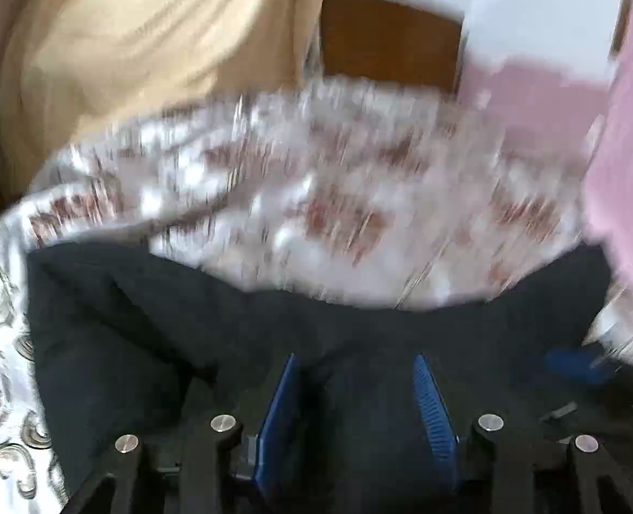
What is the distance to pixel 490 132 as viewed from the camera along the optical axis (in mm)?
975

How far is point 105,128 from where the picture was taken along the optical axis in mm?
633

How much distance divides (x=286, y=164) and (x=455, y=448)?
506mm

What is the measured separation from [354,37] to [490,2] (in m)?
0.75

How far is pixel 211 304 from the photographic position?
197 mm

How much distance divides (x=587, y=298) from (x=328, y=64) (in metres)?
1.43

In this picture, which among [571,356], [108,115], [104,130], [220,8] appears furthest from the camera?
[220,8]

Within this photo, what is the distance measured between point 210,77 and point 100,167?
595mm

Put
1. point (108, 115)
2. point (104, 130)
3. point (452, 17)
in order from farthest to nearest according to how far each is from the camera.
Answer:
1. point (452, 17)
2. point (108, 115)
3. point (104, 130)

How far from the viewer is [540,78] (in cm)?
96.8

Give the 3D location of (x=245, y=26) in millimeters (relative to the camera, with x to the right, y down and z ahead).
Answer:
(-253, -744, 877)

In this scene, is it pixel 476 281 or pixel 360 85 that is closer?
pixel 476 281

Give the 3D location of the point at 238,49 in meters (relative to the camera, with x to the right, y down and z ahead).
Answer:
(-0.268, -0.665, 0.903)

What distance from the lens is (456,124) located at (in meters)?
0.96

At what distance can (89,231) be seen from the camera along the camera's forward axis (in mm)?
300

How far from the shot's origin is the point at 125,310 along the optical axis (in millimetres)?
182

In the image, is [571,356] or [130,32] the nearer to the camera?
[571,356]

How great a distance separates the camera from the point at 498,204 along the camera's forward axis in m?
0.57

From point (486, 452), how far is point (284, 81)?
1426 millimetres

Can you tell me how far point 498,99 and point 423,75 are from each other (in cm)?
38.8

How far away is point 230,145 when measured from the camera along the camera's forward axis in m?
0.58

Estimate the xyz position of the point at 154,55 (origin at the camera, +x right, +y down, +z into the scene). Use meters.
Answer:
(-0.501, -0.604, 0.784)

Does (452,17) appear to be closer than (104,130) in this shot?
No
